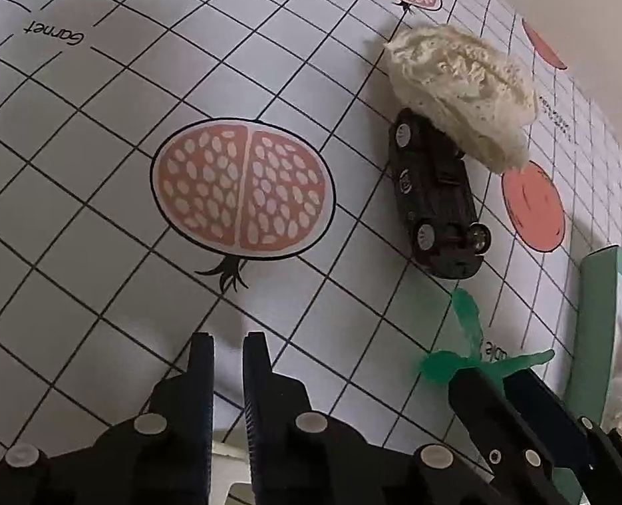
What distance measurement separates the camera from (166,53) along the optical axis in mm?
154

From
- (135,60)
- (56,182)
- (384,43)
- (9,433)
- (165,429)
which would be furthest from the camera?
(384,43)

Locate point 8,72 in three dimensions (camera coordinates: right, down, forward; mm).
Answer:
(-121, -76, 123)

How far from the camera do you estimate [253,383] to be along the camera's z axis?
9.5cm

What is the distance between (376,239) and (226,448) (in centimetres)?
10.1

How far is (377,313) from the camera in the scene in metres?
0.162

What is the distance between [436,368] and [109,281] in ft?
0.434

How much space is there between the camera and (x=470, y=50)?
0.181 m

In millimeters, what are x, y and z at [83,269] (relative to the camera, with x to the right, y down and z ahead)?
(-75, 6, 121)

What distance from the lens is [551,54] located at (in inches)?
12.46

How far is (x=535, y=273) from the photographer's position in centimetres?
21.3

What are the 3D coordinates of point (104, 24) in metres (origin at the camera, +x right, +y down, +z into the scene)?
(-0.088, -0.104, 0.146)

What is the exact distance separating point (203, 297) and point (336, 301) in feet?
0.166

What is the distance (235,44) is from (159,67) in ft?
0.128

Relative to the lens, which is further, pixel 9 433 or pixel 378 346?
pixel 378 346

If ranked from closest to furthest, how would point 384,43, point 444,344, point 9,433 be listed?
point 9,433 < point 444,344 < point 384,43

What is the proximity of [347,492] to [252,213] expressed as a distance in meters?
0.109

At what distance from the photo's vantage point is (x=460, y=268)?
0.157 m

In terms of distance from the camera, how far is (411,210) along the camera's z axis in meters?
0.161

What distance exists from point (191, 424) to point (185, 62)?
0.145 meters

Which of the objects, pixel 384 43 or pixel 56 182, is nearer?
pixel 56 182

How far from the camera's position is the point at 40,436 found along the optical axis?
0.101m
